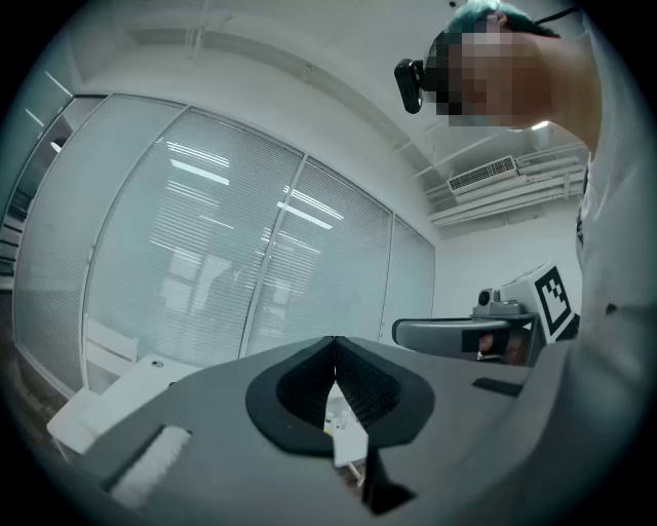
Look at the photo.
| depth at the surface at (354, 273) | 1.24 m. |
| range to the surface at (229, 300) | 0.79 m. |
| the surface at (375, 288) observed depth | 1.34 m. |
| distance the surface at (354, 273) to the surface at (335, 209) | 0.55 m. |
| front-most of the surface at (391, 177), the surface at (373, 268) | The surface at (373, 268). |
